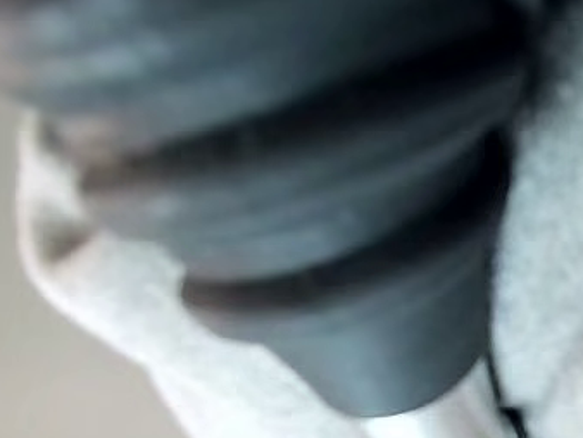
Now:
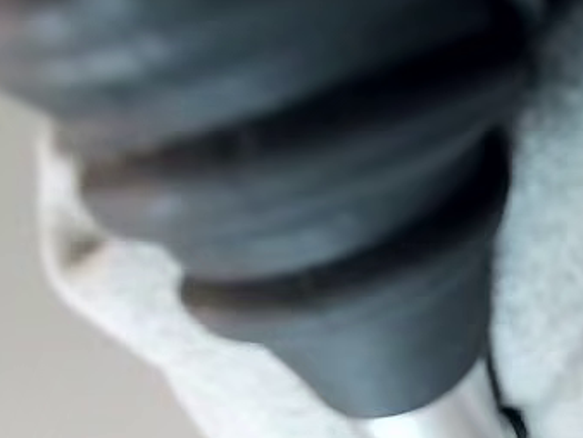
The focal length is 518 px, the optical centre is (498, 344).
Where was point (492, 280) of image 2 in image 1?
moved
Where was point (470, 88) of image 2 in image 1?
on the gripper
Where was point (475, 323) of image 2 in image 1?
on the gripper
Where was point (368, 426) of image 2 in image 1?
on the gripper
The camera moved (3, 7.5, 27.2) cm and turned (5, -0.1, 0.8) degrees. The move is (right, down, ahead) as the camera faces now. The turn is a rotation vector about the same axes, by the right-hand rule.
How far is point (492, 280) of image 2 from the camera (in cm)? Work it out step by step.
Same point in image 1: it moved, so can't triangulate
Depth by eye ≈ 7.3 cm
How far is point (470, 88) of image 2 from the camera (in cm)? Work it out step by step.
Same point in image 1: it moves with the camera, so can't triangulate
Depth by eye ≈ 5.3 cm
